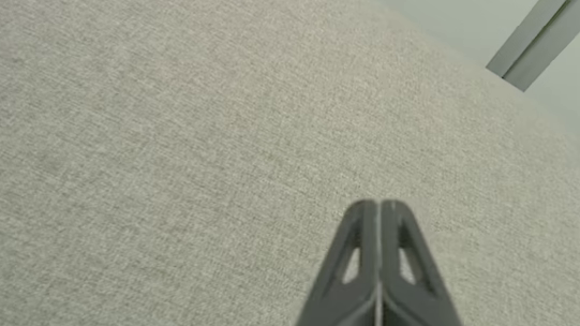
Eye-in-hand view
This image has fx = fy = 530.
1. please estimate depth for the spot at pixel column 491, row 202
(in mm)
About 286 mm.
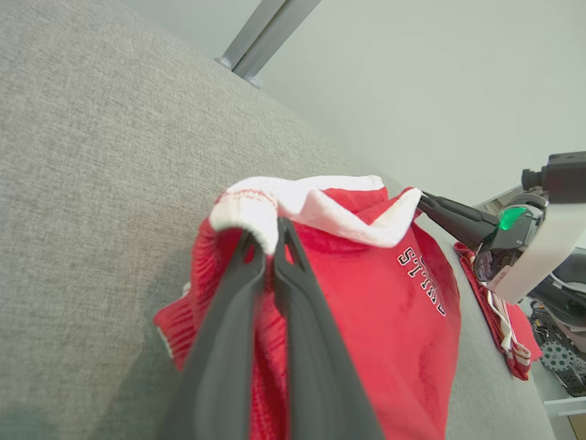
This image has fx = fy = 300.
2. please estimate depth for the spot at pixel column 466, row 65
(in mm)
About 639 mm.
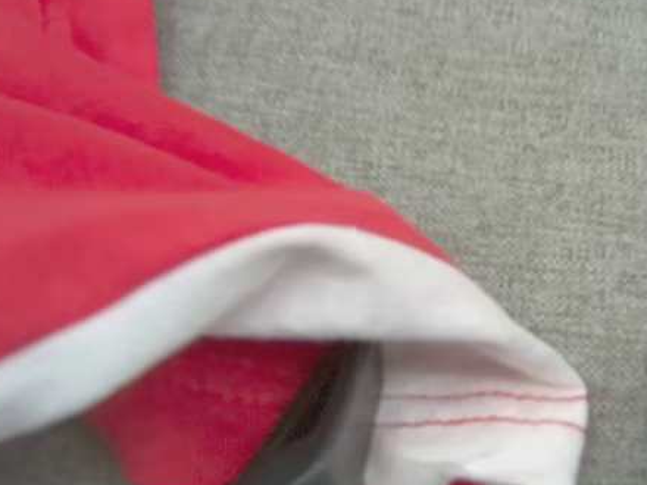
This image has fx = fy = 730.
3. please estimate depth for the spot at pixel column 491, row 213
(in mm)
About 109 mm.
